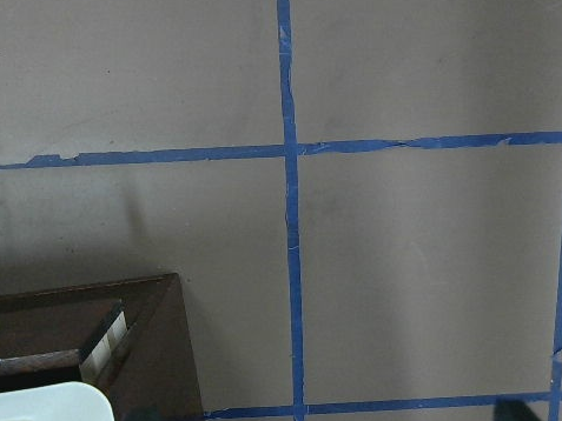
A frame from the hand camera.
depth of the spot at 87,262: 0.47 m.
depth at the spot at 5,351: 0.30 m.
the spot at 219,226 camera depth: 0.47 m.
